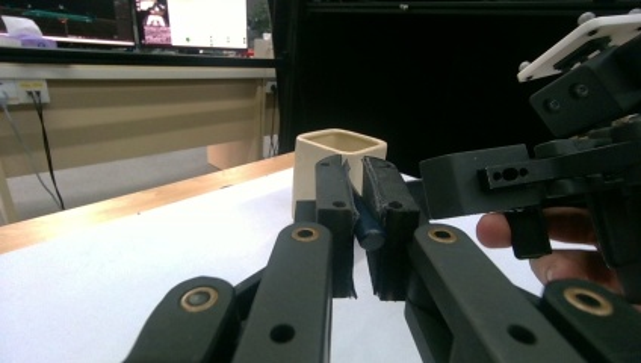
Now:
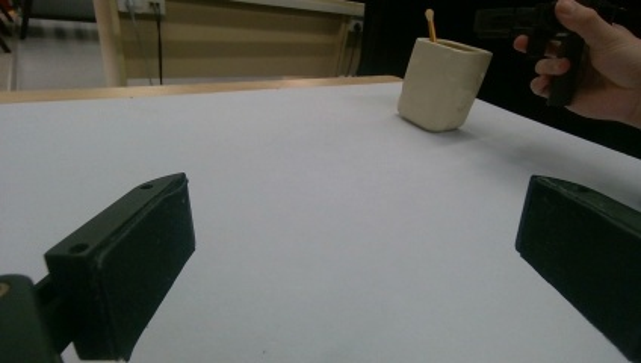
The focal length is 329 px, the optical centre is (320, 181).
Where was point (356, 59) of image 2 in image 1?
[276, 119]
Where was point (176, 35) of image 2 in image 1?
[65, 122]
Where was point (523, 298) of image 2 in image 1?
out of view
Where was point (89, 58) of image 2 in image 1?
out of view
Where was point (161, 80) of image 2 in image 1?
[52, 174]
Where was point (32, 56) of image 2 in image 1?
out of view
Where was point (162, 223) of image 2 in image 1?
on the gripper
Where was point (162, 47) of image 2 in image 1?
[48, 138]
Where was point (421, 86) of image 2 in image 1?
[311, 193]
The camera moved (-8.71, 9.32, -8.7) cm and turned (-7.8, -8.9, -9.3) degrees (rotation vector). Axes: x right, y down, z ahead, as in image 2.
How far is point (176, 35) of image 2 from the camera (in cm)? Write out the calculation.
In image 1: (65, 122)
Lens distortion: small
With the camera's turn undone = (65, 122) rotated by (7.8, 8.9, 9.3) degrees = (145, 48)
Disparity in x = 145 - 176 = -31 px
Pixels from centre = 145 - 320 = -175 px
Depth = (focal length * move right - pixels from centre * move ahead) / disparity = (329 * (-8.71) - (-175) * (-8.7)) / (-31) = (-2865.59 - 1522.5) / (-31) = -4388.09 / (-31) = 141.6 cm
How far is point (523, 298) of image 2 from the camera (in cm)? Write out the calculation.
In image 1: out of view, so can't triangulate
Estimated depth: about 21.8 cm
